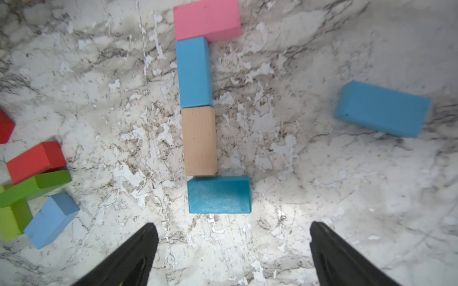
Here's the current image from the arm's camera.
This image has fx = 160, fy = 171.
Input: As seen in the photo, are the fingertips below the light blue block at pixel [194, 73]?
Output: Yes.
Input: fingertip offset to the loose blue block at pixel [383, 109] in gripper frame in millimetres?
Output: 120mm to the right, 53mm up, 62mm forward.
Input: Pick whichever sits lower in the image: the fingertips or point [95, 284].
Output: Point [95, 284].
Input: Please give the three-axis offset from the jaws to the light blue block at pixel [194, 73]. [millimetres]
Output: 34mm to the left, 75mm up, 95mm forward.
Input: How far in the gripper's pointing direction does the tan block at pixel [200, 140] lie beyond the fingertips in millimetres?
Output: 71mm.
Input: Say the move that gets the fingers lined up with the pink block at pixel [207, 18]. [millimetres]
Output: 22mm to the left, 116mm up.
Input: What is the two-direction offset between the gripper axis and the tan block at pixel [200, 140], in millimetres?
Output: 29mm to the left, 22mm up.
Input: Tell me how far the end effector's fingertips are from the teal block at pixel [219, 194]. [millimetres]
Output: 54mm.
